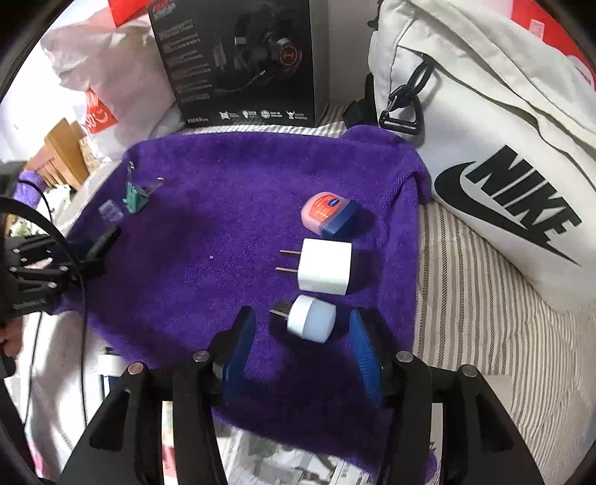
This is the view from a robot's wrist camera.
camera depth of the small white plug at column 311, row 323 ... 11.4 cm
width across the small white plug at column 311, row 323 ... 2.2 cm
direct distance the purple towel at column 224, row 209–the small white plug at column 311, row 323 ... 12.6 cm
